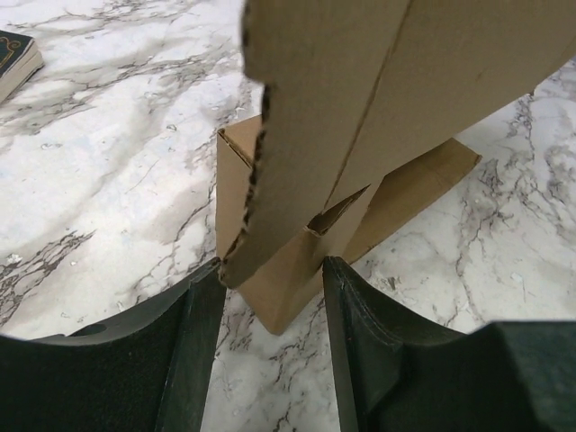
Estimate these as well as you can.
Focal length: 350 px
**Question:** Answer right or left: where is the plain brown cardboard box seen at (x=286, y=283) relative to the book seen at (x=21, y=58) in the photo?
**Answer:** Right

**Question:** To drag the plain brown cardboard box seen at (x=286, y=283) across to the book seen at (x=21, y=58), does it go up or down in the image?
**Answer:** Up

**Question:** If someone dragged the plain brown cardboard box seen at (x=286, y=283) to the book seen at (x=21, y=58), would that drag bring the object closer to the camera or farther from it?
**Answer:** Farther

